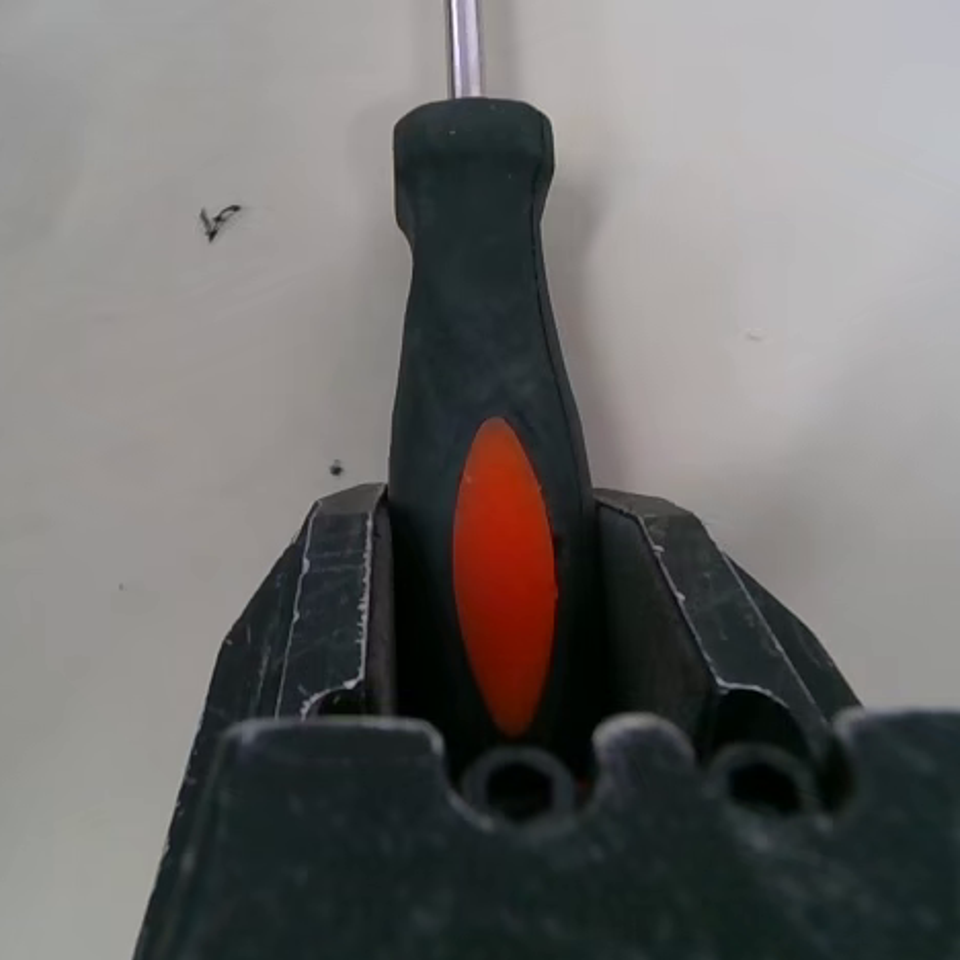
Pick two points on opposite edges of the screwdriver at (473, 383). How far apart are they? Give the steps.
True size ≈ 2.1 cm
Opposite edges: (398, 388), (566, 379)
Apparent size = sqrt((566 - 398)^2 + (388 - 379)^2) = 168 px
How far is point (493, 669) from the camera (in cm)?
8.1
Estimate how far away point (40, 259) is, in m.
0.116
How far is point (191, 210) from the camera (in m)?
0.115
